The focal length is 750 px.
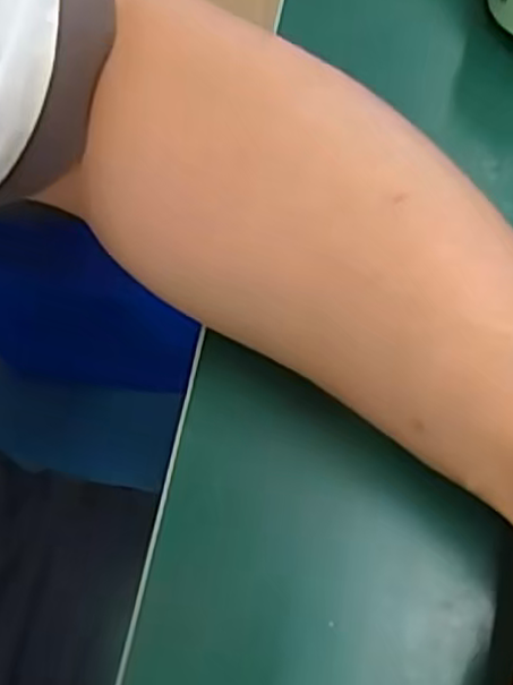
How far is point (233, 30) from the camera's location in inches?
10.62

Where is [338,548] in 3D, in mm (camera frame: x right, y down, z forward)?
(29, 74, 258)

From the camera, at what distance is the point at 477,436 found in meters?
0.201

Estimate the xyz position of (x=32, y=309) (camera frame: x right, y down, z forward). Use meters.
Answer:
(-0.267, -0.029, 0.996)

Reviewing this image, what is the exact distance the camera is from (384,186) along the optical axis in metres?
0.221

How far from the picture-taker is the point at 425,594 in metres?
0.246

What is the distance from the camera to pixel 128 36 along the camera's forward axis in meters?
0.263

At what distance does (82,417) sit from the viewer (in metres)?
1.162

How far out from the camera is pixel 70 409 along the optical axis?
116.5cm

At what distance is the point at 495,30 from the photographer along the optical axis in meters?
0.349

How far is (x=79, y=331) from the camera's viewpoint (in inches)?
39.90

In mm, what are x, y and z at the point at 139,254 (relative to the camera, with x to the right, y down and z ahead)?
(-38, -27, 274)

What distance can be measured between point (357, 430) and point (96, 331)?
769mm
